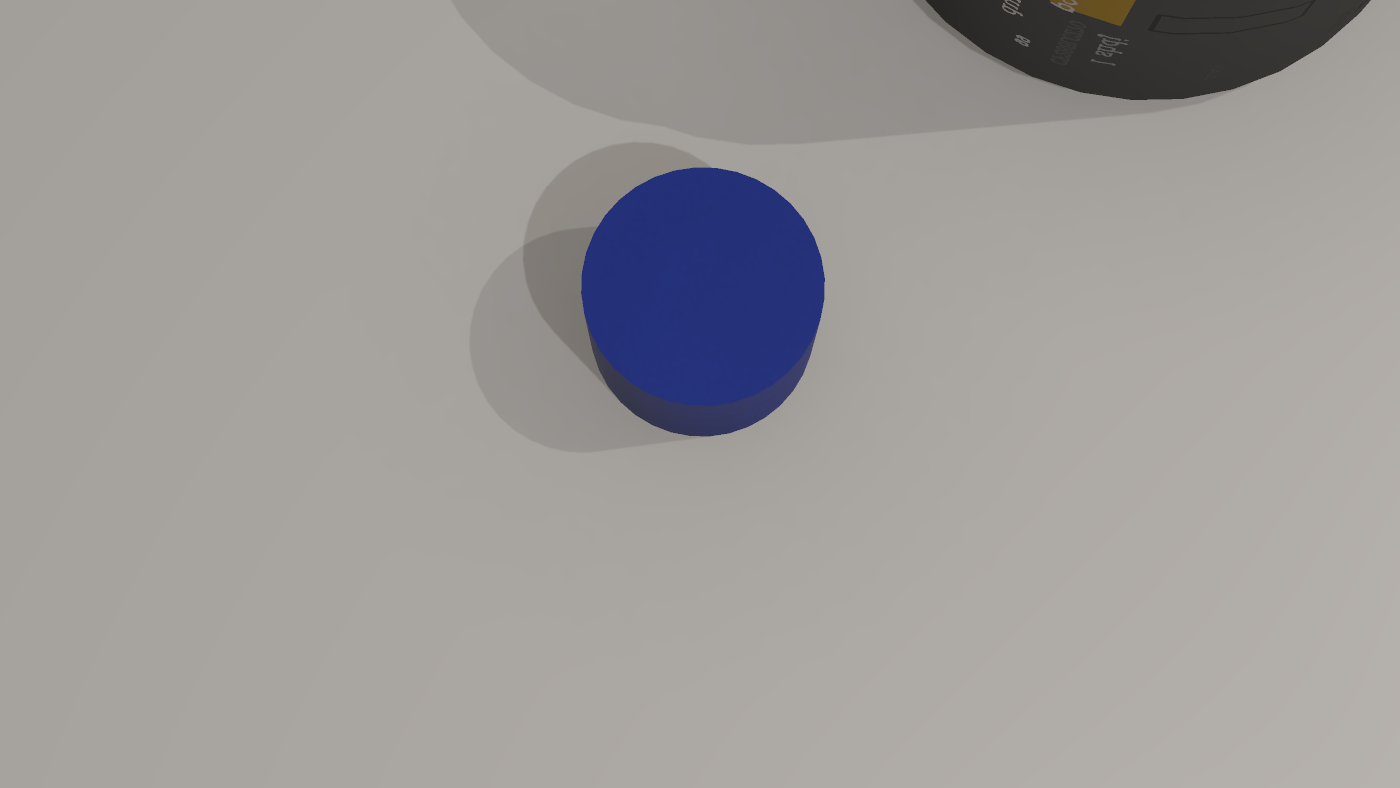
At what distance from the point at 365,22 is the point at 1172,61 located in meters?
0.119

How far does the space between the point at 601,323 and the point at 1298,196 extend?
109 millimetres

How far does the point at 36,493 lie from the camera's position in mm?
338

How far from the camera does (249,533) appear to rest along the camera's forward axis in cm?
33.7

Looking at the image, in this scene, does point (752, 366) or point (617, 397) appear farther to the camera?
point (617, 397)

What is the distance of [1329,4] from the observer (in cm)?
31.2

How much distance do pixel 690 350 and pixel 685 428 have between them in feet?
0.074

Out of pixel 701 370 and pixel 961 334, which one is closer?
pixel 701 370

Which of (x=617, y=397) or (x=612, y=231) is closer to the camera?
(x=612, y=231)

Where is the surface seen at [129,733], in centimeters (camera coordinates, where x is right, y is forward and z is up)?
(-8.1, 33.3, -4.8)

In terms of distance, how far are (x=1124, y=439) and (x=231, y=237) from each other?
0.134 m

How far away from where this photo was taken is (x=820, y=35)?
0.350 metres

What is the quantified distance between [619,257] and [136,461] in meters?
0.080

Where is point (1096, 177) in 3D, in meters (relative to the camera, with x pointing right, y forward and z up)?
(0.059, 0.347, 0.032)

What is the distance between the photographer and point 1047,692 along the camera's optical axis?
1.096 feet

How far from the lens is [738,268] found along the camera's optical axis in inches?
12.42

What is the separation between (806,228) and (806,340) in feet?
0.051

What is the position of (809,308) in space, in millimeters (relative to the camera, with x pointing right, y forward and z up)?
(15, 315, 12)

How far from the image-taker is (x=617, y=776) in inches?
13.06

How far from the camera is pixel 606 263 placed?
0.316m

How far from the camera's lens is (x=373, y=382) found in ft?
1.119
